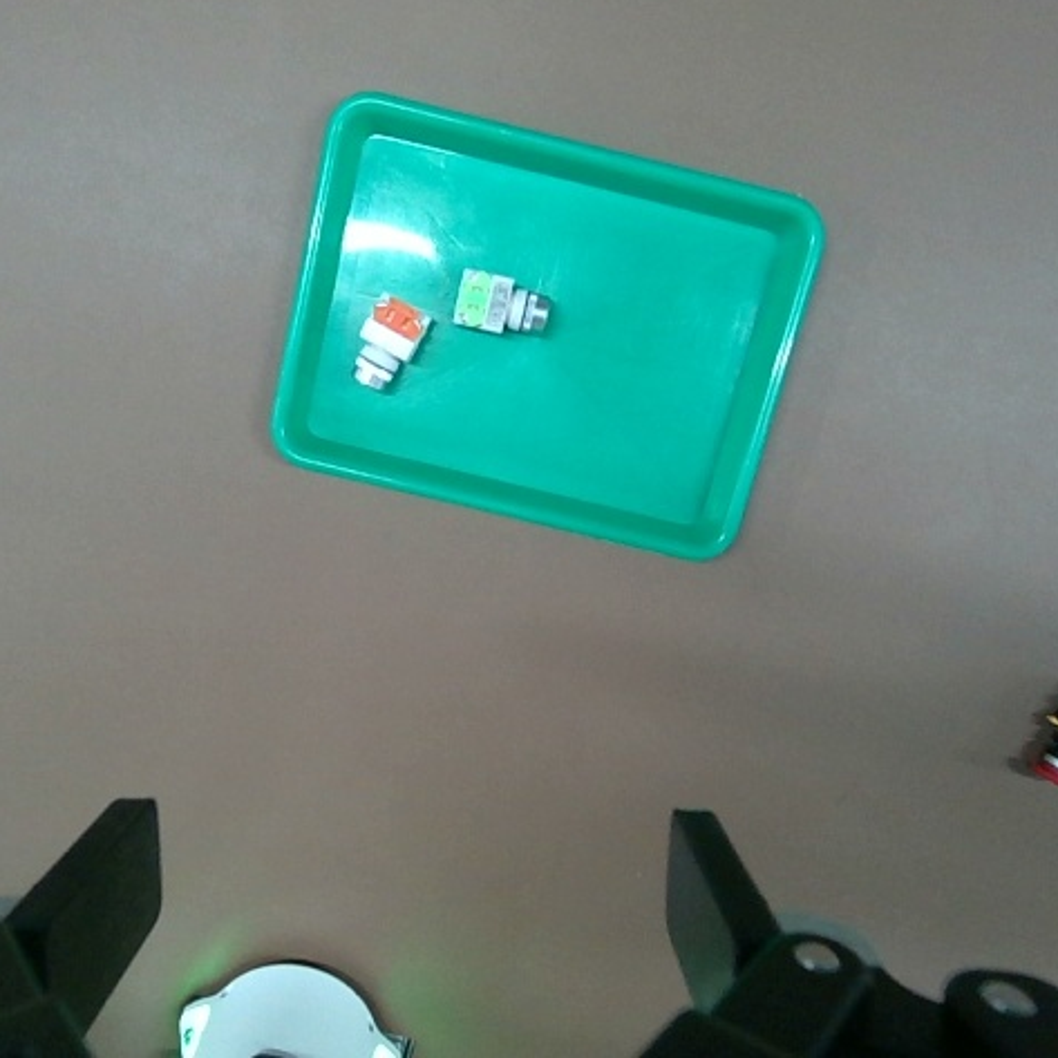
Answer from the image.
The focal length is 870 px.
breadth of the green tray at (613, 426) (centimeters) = 33.5
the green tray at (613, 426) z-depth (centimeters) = 62.4
